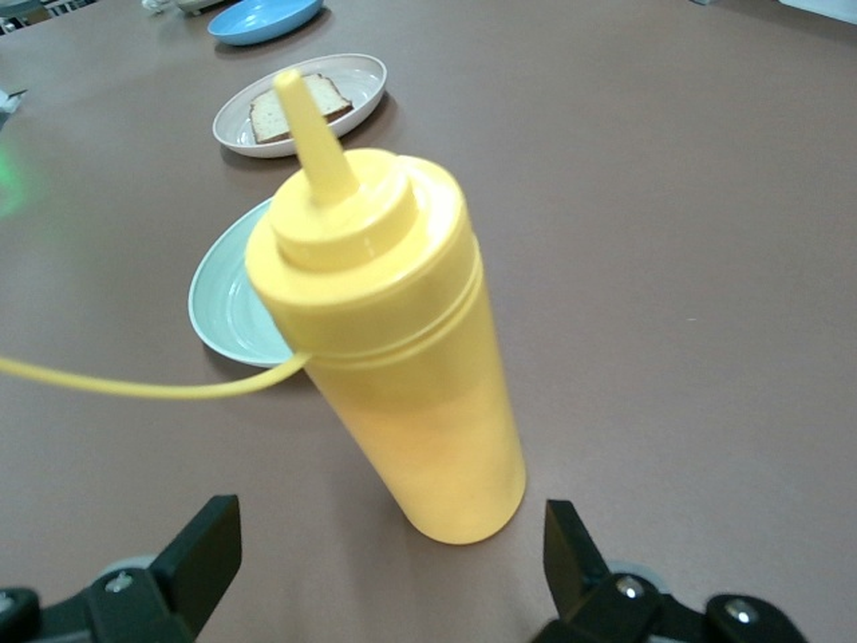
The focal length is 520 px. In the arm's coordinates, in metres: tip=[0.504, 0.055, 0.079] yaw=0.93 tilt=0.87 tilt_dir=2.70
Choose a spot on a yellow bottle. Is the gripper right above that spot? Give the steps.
Yellow bottle: at (402, 362)
Where the gripper would land: (453, 587)
Offset right in the image ≈ 0.016 m, after correcting for the viewing angle (in raw pixels, the point is left of the landing spot)
Offset up in the image ≈ 0.017 m
Image right, in the arm's axes = (cos(yaw), sin(yaw)) = (cos(0.93), sin(0.93)) = (0.598, 0.802)
Image up, in the arm's axes = (-sin(yaw), cos(yaw)) = (-0.802, 0.598)
Move = offset right × image right + offset up × image up = 0.016 × (0.598, 0.802) + 0.017 × (-0.802, 0.598) = (-0.004, 0.023) m
Target = tip + move = (0.504, 0.055) + (-0.004, 0.023) = (0.500, 0.078) m
Distance to move = √((-0.004)² + 0.023²) = 0.023 m
Lined up (within 0.02 m)? 0.023 ≥ 0.02, so no
